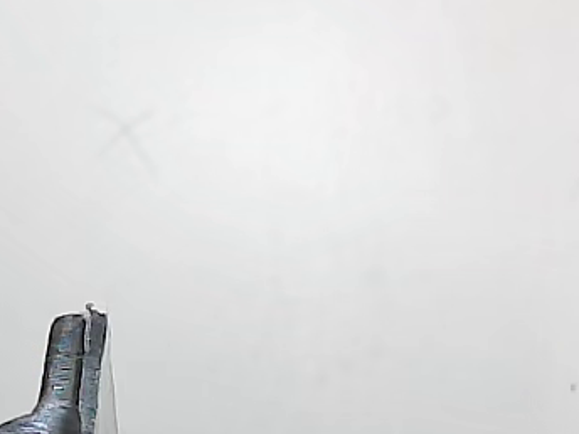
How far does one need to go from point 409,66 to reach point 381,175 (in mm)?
28

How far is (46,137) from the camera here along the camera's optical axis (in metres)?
0.237

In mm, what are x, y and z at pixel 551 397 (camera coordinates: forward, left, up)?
(233, -55, -38)

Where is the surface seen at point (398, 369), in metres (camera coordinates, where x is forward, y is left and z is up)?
(0.230, -0.022, -0.031)

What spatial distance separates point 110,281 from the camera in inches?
8.96

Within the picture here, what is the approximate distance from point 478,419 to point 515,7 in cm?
10.0

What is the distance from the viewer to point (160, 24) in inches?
9.87

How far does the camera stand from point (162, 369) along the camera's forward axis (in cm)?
22.3

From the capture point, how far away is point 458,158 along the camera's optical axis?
0.250 m

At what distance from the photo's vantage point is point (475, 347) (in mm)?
235

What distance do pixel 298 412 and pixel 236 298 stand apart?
26mm

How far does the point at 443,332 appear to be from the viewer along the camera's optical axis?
0.235 meters

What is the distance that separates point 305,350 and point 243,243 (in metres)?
0.025

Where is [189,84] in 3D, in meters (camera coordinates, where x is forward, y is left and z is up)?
(0.246, 0.021, 0.028)

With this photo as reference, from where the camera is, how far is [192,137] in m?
0.242

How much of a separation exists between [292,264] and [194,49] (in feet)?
0.172

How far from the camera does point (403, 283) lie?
0.779 feet

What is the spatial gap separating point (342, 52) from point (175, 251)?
6.0 cm
